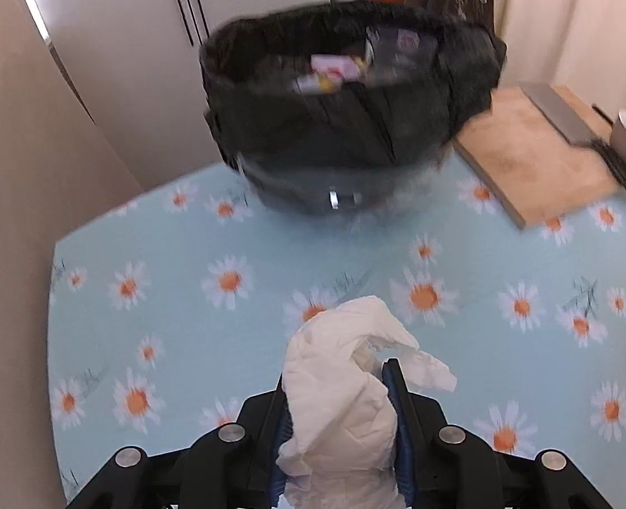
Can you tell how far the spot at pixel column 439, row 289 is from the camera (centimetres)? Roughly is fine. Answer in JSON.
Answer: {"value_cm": 32}
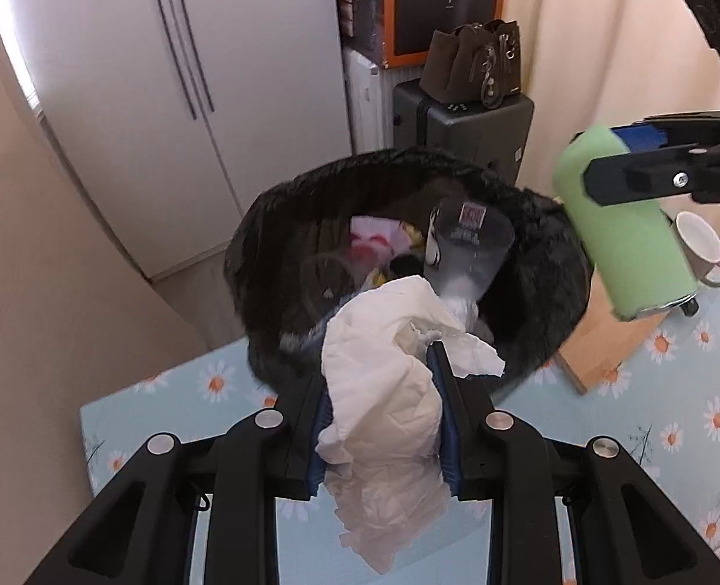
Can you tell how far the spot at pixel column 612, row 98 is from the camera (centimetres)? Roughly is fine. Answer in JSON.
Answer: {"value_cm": 67}
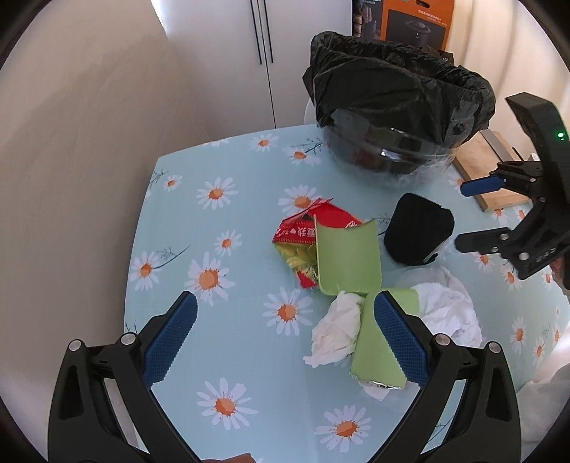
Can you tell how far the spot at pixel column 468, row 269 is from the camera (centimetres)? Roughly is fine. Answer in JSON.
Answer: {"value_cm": 23}
